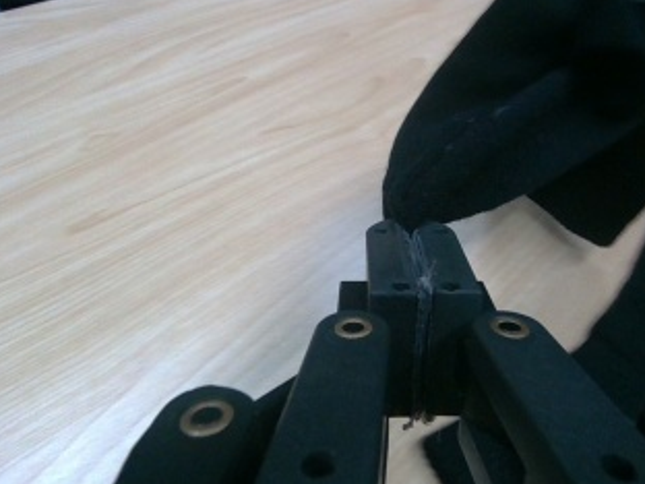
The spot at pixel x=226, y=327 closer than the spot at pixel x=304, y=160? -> Yes.
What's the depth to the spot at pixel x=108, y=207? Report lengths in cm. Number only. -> 24.3
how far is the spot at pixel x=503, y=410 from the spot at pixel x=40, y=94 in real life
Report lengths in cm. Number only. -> 34.2
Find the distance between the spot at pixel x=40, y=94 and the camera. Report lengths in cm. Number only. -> 30.6
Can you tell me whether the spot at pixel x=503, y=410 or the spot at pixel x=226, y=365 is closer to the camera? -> spot at pixel x=503, y=410
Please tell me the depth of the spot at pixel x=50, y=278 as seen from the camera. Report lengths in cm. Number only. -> 21.7
